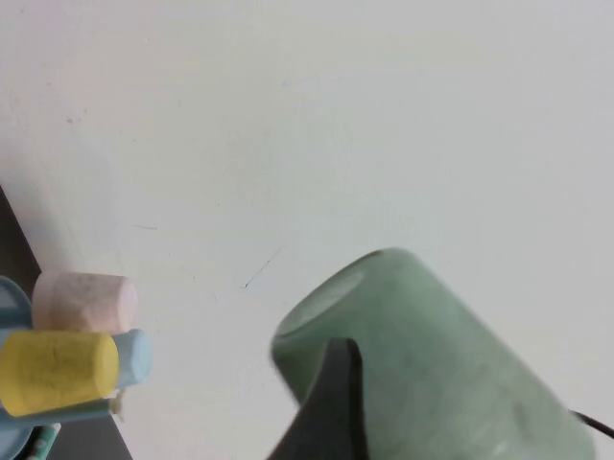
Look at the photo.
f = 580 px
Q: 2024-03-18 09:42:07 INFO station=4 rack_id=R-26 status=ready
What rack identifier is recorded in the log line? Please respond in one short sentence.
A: The recorded rack identifier is R-26.
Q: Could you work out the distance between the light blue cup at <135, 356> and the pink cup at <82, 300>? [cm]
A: 8.3cm.
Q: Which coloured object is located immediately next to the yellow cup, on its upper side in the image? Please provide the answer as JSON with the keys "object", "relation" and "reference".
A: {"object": "pink cup", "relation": "next to", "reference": "yellow cup"}
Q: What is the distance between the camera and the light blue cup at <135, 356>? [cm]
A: 62.2cm.
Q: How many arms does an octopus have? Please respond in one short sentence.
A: An octopus has eight arms.
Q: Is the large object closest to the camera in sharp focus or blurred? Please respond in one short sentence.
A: The large object closest to the camera is blurred.
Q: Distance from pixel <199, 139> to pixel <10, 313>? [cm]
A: 27.8cm.
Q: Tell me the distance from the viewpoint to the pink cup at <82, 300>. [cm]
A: 62.6cm.
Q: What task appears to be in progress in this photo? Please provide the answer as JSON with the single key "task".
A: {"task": "handling or sorting coloured cups"}
